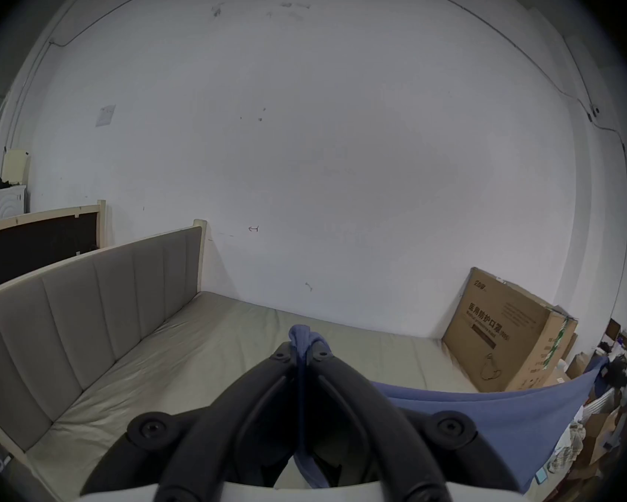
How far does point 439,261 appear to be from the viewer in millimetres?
1045

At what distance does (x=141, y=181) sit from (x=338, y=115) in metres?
1.167

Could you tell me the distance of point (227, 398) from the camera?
0.189 feet

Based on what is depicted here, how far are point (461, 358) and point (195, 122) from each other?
6.394ft

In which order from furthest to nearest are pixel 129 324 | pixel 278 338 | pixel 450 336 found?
pixel 450 336 → pixel 278 338 → pixel 129 324

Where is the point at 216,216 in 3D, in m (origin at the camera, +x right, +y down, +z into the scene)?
(-0.496, -0.180, 1.000)

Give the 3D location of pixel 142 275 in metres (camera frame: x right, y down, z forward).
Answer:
(-0.566, 0.079, 0.550)

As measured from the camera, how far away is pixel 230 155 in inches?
36.75

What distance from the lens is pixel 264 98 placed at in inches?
34.33

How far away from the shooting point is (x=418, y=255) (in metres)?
1.040

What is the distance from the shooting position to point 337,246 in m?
1.034

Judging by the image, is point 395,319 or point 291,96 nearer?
point 291,96

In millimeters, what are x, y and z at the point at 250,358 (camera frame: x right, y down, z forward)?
(-227, 391, 683)

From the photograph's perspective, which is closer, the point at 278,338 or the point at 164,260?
the point at 164,260

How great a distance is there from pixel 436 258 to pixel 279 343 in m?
0.910

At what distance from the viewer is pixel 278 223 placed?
1.010 metres

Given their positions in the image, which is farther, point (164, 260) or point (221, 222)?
point (221, 222)

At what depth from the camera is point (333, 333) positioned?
3.229 ft

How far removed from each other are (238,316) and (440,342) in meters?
1.195

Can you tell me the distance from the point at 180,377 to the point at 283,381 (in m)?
0.664

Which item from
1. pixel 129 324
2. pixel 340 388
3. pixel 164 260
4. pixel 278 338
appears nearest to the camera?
pixel 340 388

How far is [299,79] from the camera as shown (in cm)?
85.0

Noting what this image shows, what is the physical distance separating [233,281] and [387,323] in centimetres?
88.9
